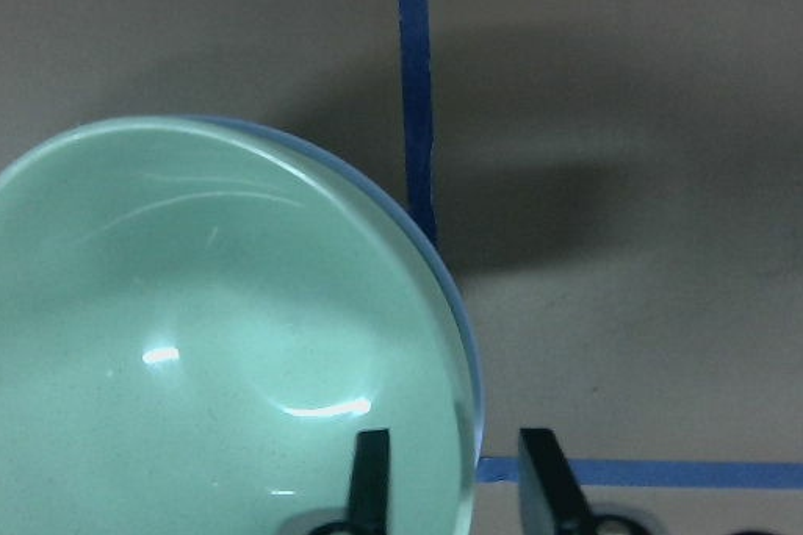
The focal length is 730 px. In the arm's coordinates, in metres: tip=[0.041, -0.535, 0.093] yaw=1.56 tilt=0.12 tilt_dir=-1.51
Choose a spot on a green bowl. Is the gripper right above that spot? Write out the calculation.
Green bowl: pixel (182, 304)
Where the gripper would land: (456, 446)
Error right in the picture ≈ -0.095 m
Error up in the picture ≈ 0.018 m
Picture right, in the arm's axes = (cos(yaw), sin(yaw)) = (cos(1.56), sin(1.56)) = (0.011, 1.000)
Picture up, in the arm's axes = (-sin(yaw), cos(yaw)) = (-1.000, 0.011)
Move = error right · picture right + error up · picture up = -0.095 · (0.011, 1.000) + 0.018 · (-1.000, 0.011) = (-0.019, -0.095) m
Target = tip + move = (0.041, -0.535) + (-0.019, -0.095) = (0.022, -0.630) m
Length of the move = √((-0.019)² + (-0.095)²) = 0.097 m
Lined up (within 0.02 m)? 0.097 ≥ 0.02, so no
